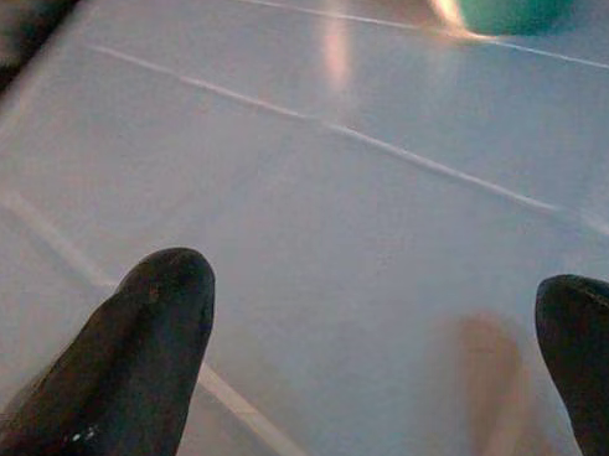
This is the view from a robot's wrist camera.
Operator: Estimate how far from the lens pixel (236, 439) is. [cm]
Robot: 10.9 cm.
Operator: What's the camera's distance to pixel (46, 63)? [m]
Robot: 0.328 m.
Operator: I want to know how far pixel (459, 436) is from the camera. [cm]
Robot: 10.0 cm.
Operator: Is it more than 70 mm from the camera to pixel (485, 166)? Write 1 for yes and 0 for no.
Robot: 1
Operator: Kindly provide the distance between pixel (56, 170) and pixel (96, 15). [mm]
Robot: 234 mm.
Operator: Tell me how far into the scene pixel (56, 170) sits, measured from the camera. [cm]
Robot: 21.5 cm.
